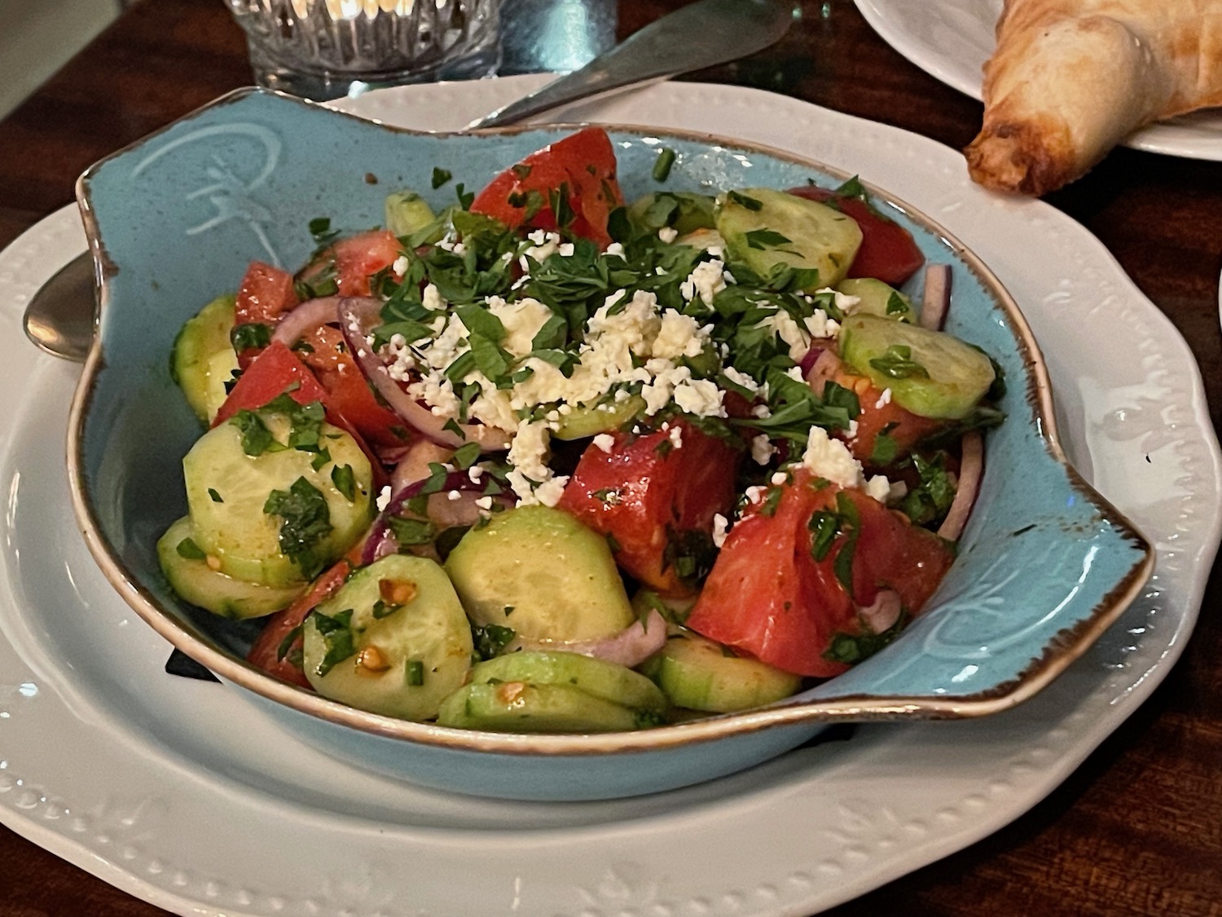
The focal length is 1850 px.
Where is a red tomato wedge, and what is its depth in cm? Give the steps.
Location: (806, 587)
Endpoints: (687, 621), (931, 533)
Size in the image = sqrt((931 - 687)^2 + (621 - 533)^2) = 259 px
True size ≈ 4.8 cm
Depth = focal length * true size / size in the image = 1850 * 4.8 / 259 = 34.3 cm
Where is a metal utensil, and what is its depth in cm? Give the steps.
Location: (65, 310)
Endpoints: (54, 354), (78, 254)
Size in the image = sqrt((78 - 54)^2 + (354 - 254)^2) = 103 px
True size ≈ 2.3 cm
Depth = focal length * true size / size in the image = 1850 * 2.3 / 103 = 41.3 cm
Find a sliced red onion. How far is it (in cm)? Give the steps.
Location: (396, 395)
Endpoints: (339, 306), (489, 451)
Size in the image = sqrt((489 - 339)^2 + (451 - 306)^2) = 209 px
True size ≈ 4.2 cm
Depth = focal length * true size / size in the image = 1850 * 4.2 / 209 = 37.2 cm
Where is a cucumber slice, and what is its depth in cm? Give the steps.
Location: (535, 711)
Endpoints: (442, 706), (652, 720)
Size in the image = sqrt((652 - 442)^2 + (720 - 706)^2) = 210 px
True size ≈ 3.5 cm
Depth = focal length * true size / size in the image = 1850 * 3.5 / 210 = 30.8 cm
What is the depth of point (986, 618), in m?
0.31
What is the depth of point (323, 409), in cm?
36.7
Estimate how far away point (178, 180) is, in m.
0.41
